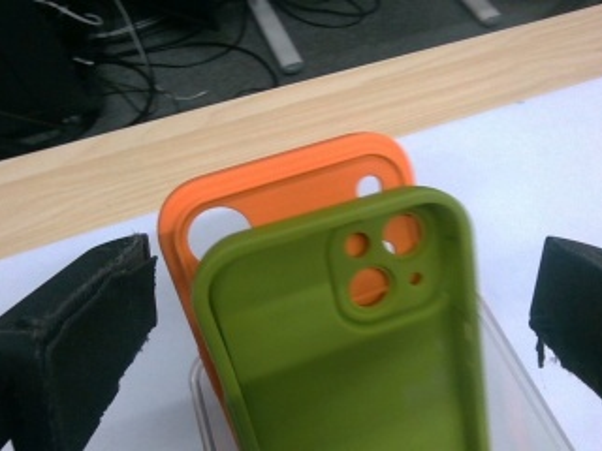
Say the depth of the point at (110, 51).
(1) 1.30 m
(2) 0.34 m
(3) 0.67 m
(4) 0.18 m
(1)
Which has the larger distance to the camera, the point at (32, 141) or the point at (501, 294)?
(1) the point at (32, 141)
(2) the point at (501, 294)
(1)
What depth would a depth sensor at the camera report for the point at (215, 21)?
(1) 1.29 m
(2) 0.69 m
(1)
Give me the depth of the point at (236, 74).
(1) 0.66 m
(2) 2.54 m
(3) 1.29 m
(3)
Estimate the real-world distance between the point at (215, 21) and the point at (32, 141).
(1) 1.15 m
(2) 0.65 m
(2)
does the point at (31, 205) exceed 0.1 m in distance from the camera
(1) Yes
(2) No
(1)
